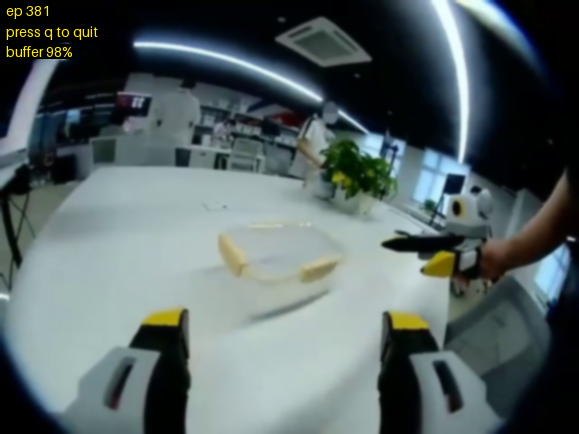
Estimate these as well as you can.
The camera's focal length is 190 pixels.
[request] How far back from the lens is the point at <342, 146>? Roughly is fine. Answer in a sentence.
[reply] Relative to the camera, the point at <342, 146> sits at a depth of 82 centimeters.
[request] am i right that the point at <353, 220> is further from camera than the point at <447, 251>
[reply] yes
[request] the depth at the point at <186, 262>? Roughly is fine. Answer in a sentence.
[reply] The z-distance from the camera to the point at <186, 262> is 26 centimeters.
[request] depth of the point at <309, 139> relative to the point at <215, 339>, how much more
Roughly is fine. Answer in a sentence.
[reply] The extra depth of the point at <309, 139> over the point at <215, 339> is 131 centimeters.
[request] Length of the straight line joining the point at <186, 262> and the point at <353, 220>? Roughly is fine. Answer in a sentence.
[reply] The straight-line distance between the point at <186, 262> and the point at <353, 220> is 66 centimeters.
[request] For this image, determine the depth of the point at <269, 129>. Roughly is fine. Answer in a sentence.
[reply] Measured from the camera, the point at <269, 129> is 395 centimeters away.
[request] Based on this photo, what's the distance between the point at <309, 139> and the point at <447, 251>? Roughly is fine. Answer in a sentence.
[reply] Between the point at <309, 139> and the point at <447, 251>, the distance is 146 centimeters.
